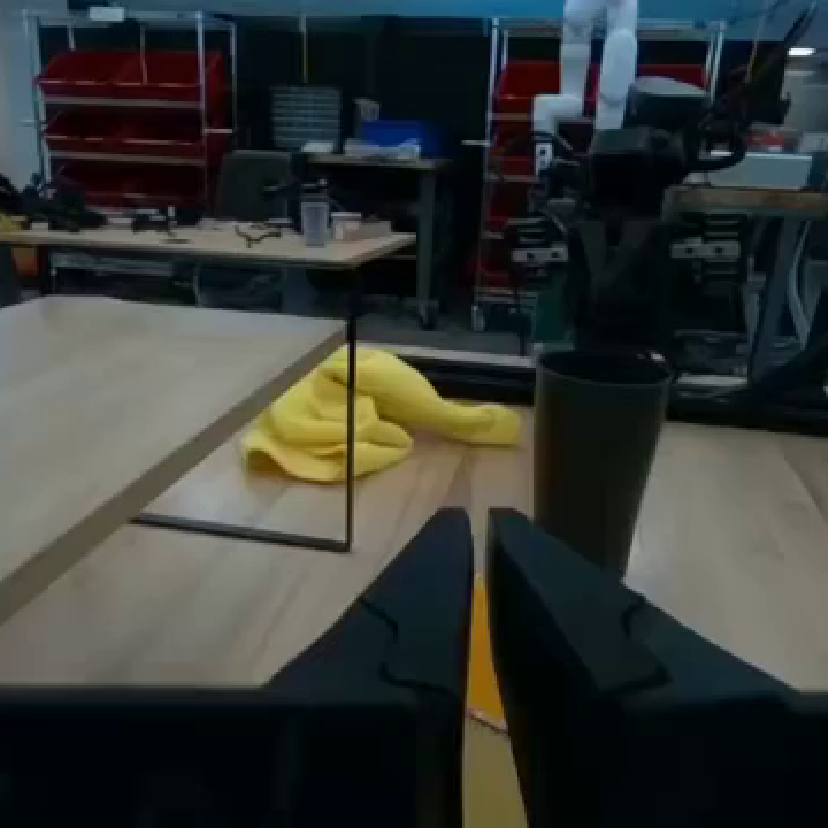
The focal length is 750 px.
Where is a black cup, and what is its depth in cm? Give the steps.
Pixel: (603, 389)
Endpoints: (534, 445), (649, 468)
Apparent span = sqrt((649 - 534)**2 + (468 - 445)**2) = 117 px
True span ~ 6.6 cm
Depth = focal length * true span / apparent span = 750 * 6.6 / 117 = 42.3 cm
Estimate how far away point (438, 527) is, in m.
0.098
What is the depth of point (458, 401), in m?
0.760
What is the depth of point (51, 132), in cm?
382.3
